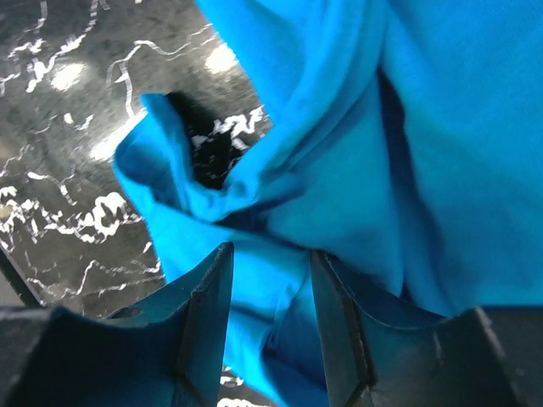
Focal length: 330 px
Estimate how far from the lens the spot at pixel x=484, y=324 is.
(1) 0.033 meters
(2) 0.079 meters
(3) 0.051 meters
1
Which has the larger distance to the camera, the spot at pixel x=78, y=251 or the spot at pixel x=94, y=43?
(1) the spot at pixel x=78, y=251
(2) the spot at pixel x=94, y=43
1
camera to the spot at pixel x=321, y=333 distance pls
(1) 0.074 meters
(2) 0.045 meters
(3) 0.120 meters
3
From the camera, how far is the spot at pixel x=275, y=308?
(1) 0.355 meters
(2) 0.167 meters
2
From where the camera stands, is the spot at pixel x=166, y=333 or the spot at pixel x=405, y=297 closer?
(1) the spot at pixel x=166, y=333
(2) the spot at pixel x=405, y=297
1
